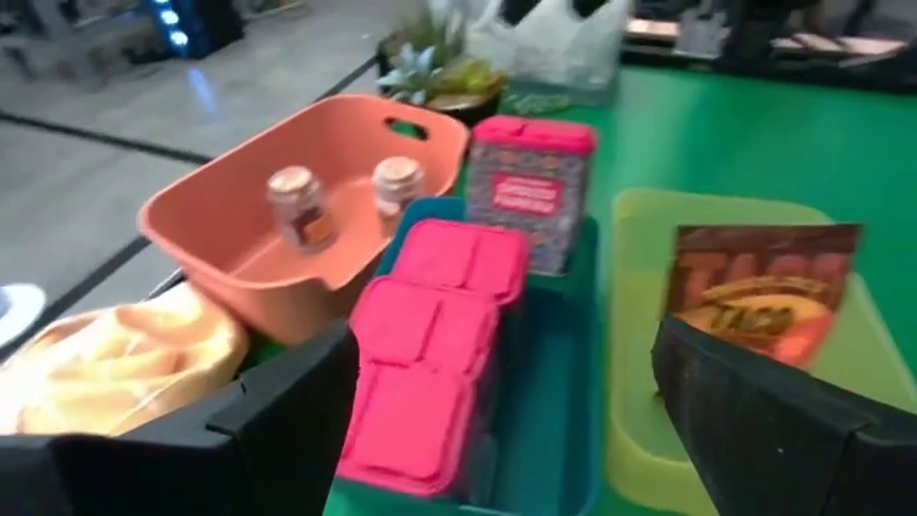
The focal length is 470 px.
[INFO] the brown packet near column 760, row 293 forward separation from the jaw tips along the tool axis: 9 cm
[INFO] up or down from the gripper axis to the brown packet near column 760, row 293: down
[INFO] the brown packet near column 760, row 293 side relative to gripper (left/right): right
